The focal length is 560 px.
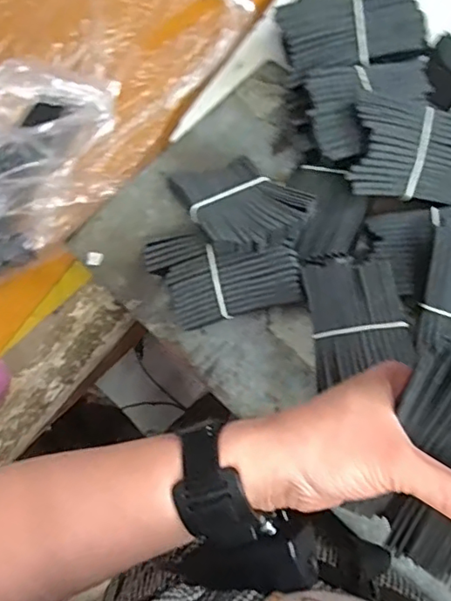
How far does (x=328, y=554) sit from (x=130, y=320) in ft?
1.04

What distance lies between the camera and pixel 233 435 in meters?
0.28

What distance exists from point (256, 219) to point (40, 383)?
0.962 ft

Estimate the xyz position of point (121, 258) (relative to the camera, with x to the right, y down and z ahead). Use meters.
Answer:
(-0.092, -0.037, 0.495)

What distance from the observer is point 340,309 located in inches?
16.04

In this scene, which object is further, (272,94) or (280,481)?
(272,94)

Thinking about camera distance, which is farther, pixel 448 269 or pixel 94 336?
pixel 94 336

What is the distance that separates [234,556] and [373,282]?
21.6 centimetres

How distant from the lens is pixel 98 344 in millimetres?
586

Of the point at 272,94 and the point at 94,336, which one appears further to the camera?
the point at 94,336

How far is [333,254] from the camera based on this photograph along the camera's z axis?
420 mm

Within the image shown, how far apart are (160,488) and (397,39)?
0.37 m

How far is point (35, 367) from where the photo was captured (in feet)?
1.84

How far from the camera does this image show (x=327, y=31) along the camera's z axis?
1.457ft

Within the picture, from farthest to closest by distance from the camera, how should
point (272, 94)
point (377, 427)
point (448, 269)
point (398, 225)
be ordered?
1. point (272, 94)
2. point (398, 225)
3. point (448, 269)
4. point (377, 427)

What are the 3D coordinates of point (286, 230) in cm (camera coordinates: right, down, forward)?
(4.5, -5.2, 41.3)

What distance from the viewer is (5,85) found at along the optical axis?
50.0 cm

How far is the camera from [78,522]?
0.907 feet

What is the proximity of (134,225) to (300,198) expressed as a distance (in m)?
0.16

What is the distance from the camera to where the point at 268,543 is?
289 millimetres

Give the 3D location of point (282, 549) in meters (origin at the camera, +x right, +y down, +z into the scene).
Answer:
(0.030, 0.129, 0.287)

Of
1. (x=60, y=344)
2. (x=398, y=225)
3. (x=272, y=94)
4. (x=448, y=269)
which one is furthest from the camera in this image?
(x=60, y=344)

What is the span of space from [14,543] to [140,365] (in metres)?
0.73
